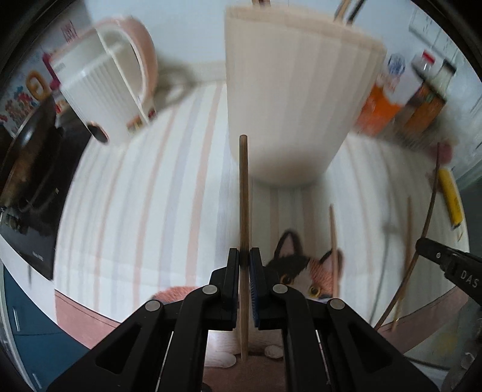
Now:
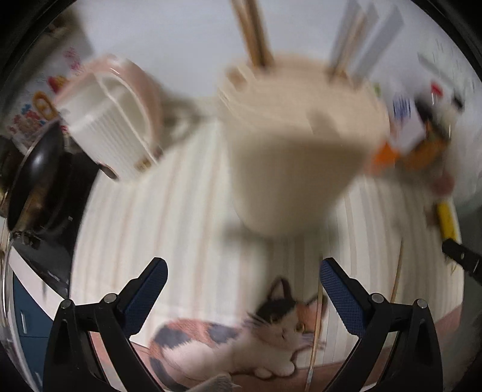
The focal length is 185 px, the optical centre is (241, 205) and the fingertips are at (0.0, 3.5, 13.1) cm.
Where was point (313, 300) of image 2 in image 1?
[327, 257]
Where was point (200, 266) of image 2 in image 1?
[195, 223]
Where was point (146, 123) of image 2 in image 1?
[142, 78]
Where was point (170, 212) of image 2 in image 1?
[162, 168]
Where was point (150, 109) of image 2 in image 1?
[147, 64]
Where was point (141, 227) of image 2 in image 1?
[130, 188]
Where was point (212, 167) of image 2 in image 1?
[208, 123]
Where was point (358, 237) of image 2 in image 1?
[366, 191]
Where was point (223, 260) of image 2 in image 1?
[221, 214]
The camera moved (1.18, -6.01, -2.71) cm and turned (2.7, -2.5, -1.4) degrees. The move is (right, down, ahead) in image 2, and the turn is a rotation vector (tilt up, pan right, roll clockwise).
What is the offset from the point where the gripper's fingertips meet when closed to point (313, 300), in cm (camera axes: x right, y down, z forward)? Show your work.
In image 1: (327, 257)
Lens distortion: too large to triangulate
Depth by eye ≈ 23.3 cm
Right of the camera ≈ 10.5 cm
Down from the camera ≈ 14.0 cm
From the fingertips = (right, down, depth) - fingertips = (10.5, 14.0, 23.3) - (0.0, 3.5, 13.1) = (10.5, 10.5, 10.2) cm
If I closed now, would that point be between the fingertips? no
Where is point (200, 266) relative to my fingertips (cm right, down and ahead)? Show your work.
In image 1: (195, 223)
Lens distortion: too large to triangulate
Depth by eye ≈ 26.3 cm
Right of the camera ≈ -6.3 cm
Down from the camera ≈ 9.2 cm
From the fingertips = (right, down, depth) - fingertips = (-6.3, 9.2, 26.3) - (0.0, 3.5, 13.1) = (-6.3, 5.7, 13.2) cm
If I closed now, would that point be between the fingertips? no
